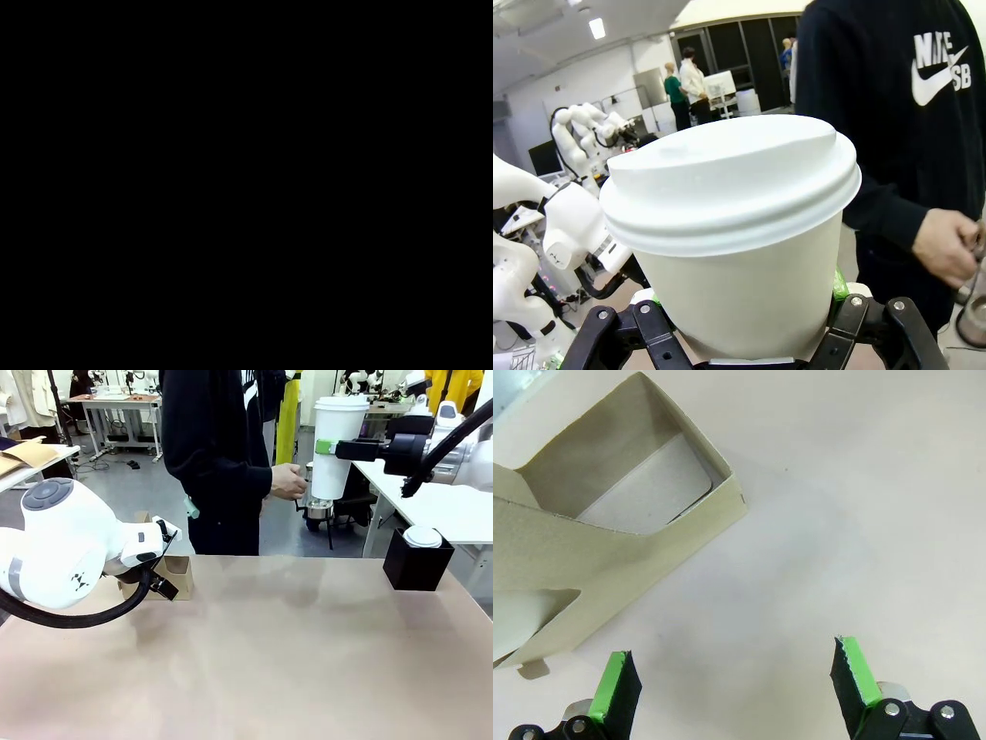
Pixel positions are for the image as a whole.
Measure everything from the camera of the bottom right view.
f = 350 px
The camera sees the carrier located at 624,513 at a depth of 10.1 in.
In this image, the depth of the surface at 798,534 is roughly 9.5 in.
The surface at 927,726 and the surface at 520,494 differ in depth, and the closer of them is the surface at 927,726.
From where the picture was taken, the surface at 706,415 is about 10.1 in away.
